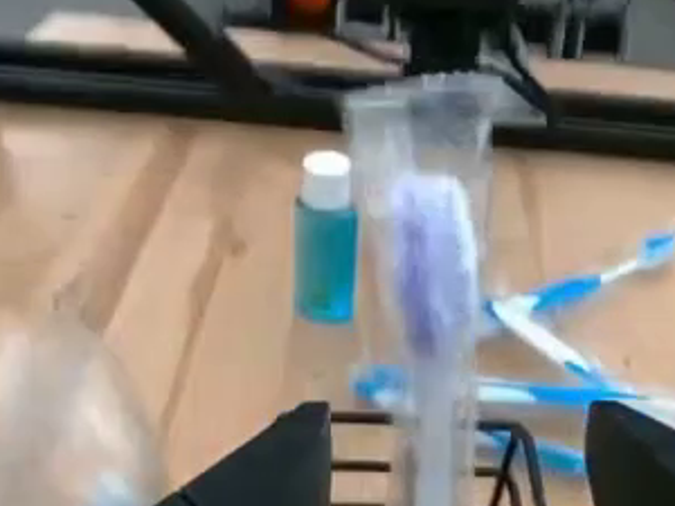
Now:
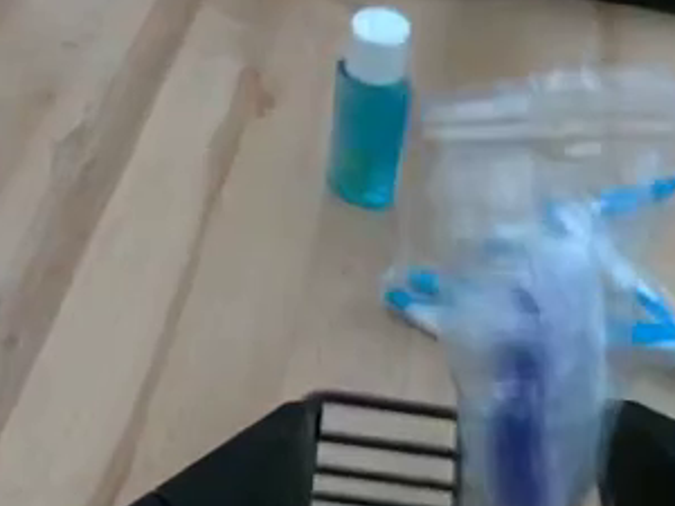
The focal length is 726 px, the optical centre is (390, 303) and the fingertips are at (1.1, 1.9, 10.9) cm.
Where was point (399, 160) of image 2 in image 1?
[355, 278]
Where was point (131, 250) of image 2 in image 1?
[125, 373]
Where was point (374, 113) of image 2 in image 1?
[330, 243]
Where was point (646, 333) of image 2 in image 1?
[583, 395]
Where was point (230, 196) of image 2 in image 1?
[209, 323]
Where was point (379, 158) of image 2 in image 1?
[337, 279]
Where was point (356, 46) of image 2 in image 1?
[308, 180]
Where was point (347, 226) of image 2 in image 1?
[315, 339]
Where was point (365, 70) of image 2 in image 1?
[317, 199]
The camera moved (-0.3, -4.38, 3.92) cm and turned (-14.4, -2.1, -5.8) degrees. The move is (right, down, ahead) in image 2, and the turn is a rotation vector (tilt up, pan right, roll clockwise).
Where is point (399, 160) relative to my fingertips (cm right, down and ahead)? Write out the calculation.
In image 1: (355, 278)
Lens distortion: small
Without the rotation = (355, 278) rotated by (14.4, 2.1, 5.8) degrees = (393, 88)
Shift in y = 88 − 160 = -72 px
Pixels from centre = 88 − 303 = -215 px
Depth = (focal length × move down − pixels from centre × move ahead) ÷ shift = (726 × (-4.38) − (-215) × 3.92) ÷ (-72) = (-3179.88 − (-842.8)) ÷ (-72) = -2337.08 ÷ (-72) = 32.5 cm
Right of the camera = (x − centre x) × depth ÷ focal length = (399 − 390) × 32.5 ÷ 726 = 0.4 cm
Down from the camera = (y − centre y) × depth ÷ focal length = (160 − 303) × 32.5 ÷ 726 = -6.4 cm
From the fingertips = (right, down, depth) − fingertips = (0.4, -6.4, 32.5) − (1.1, 1.9, 10.9) = (-0.7, -8.3, 21.6) cm
Between the fingers? no
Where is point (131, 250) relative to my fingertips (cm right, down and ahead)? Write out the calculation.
In image 1: (125, 373)
Lens distortion: small
Without the rotation = (125, 373) rotated by (14.4, 2.1, 5.8) degrees = (155, 164)
Shift in y = 164 − 250 = -86 px
Pixels from centre = 164 − 303 = -139 px
Depth = (focal length × move down − pixels from centre × move ahead) ÷ shift = (726 × (-4.38) − (-139) × 3.92) ÷ (-86) = (-3179.88 − (-544.88)) ÷ (-86) = -2635 ÷ (-86) = 30.6 cm
Right of the camera = (x − centre x) × depth ÷ focal length = (131 − 390) × 30.6 ÷ 726 = -10.9 cm
Down from the camera = (y − centre y) × depth ÷ focal length = (250 − 303) × 30.6 ÷ 726 = -2.2 cm
From the fingertips = (right, down, depth) − fingertips = (-10.9, -2.2, 30.6) − (1.1, 1.9, 10.9) = (-12.0, -4.1, 19.7) cm
Between the fingers? no
